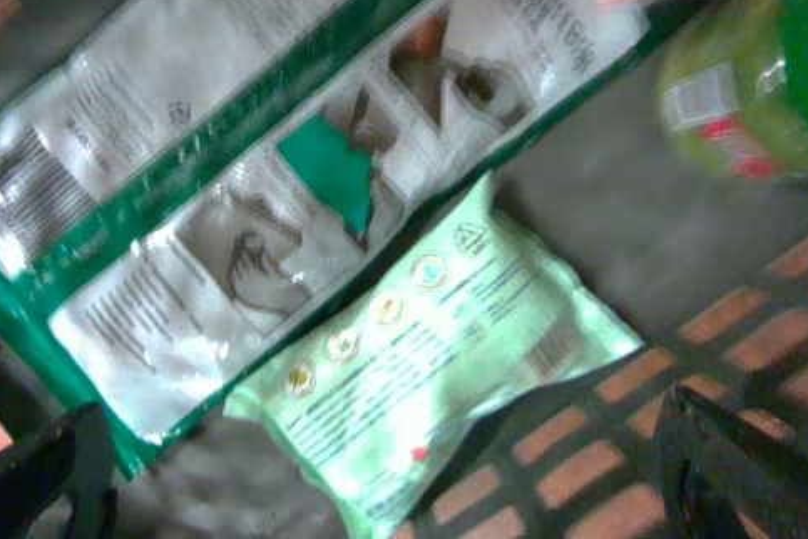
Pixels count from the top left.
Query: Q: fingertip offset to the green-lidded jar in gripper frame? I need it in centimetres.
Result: 11.8 centimeters right, 4.9 centimeters up and 8.9 centimeters forward
